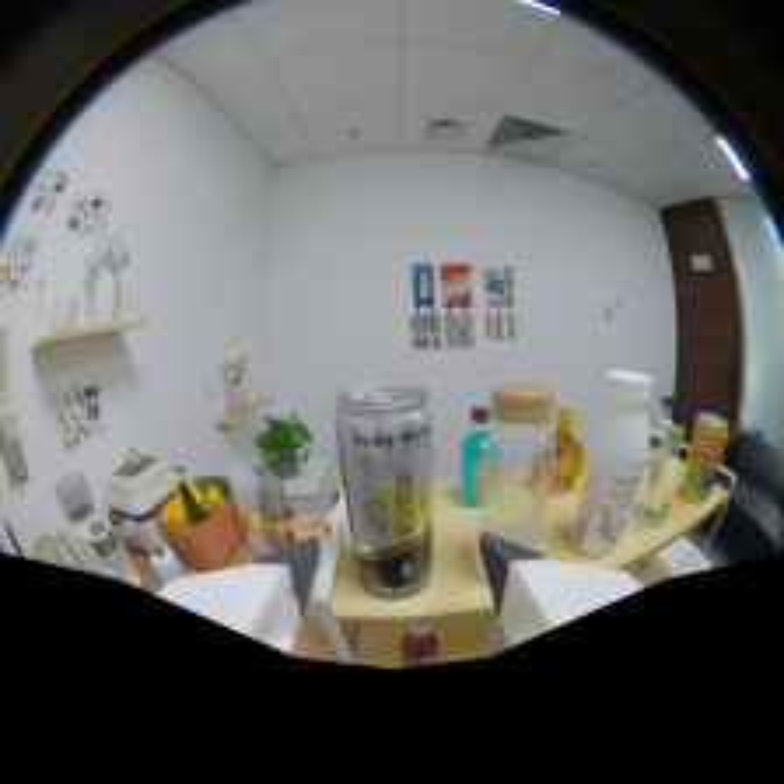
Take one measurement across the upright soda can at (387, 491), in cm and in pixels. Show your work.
Physical span ≈ 4.9 cm
Edges: (344, 491), (432, 491)
Span in pixels = 432 - 344 = 88 px
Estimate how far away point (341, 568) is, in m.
0.21
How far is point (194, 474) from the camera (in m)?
1.01
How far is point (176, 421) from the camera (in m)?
0.94
